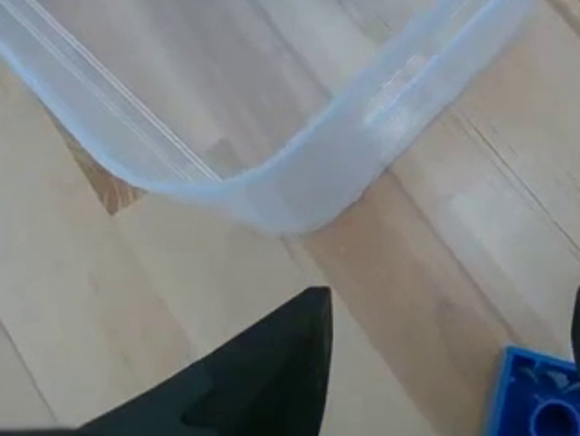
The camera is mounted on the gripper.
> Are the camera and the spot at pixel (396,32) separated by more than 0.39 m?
no
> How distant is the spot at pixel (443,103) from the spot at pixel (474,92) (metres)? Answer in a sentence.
The distance from the spot at pixel (474,92) to the spot at pixel (443,103) is 0.011 m.
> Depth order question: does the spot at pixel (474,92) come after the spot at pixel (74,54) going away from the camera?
no
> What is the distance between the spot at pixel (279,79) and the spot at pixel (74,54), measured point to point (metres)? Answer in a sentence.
The spot at pixel (74,54) lies at a distance from the spot at pixel (279,79) of about 0.072 m.
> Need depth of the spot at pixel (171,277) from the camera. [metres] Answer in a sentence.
The distance from the camera to the spot at pixel (171,277) is 0.191 m.
